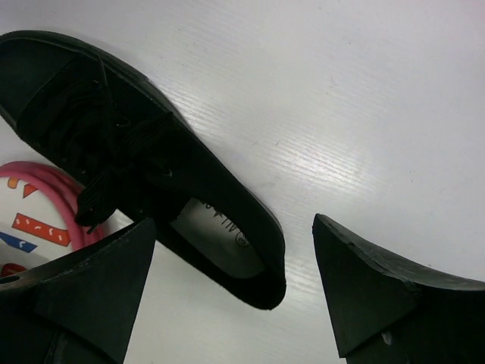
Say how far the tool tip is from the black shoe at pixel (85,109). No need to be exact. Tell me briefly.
Measured from the fingertips, the black shoe at pixel (85,109) is 5 inches away.

